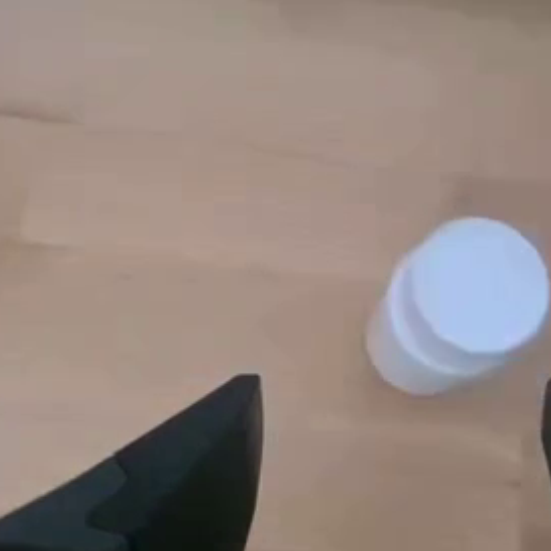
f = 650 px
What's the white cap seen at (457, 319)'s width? Just about 37 millimetres.
